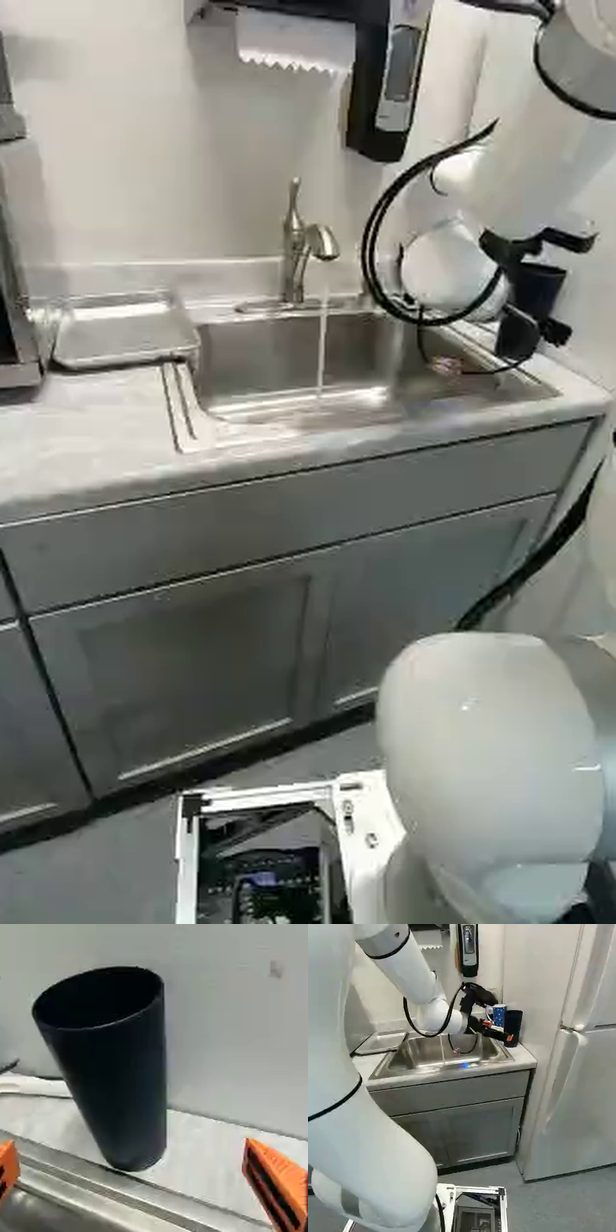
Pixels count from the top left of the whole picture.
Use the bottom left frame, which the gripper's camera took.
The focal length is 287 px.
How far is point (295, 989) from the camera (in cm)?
19.5
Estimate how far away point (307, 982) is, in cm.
18.9
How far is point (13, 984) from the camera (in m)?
0.314
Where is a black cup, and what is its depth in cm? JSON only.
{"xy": [118, 1072], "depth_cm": 18.8}
